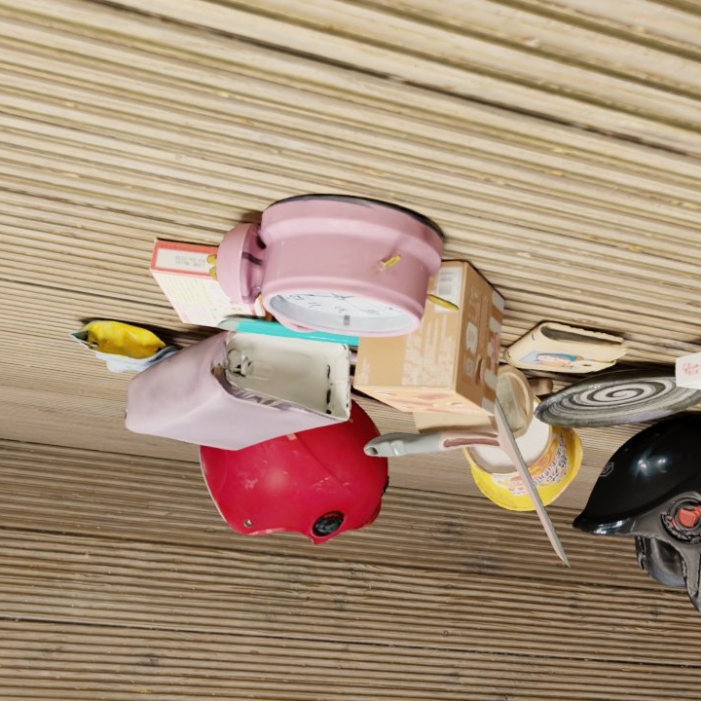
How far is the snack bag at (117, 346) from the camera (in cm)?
98.6
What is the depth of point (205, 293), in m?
0.69
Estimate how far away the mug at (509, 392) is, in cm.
96.4
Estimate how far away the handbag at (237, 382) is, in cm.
87.7
